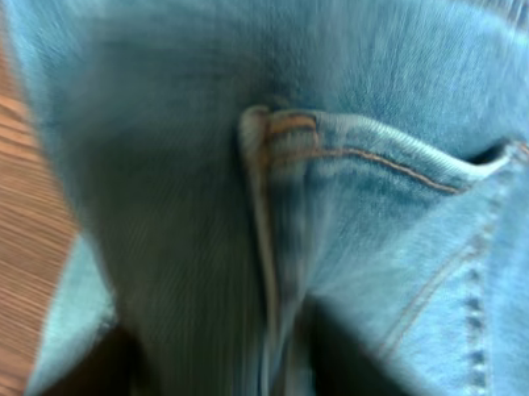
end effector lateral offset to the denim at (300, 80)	Right by 39 mm
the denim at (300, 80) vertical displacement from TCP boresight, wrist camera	Up by 4 mm
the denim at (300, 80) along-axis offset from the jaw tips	171 mm
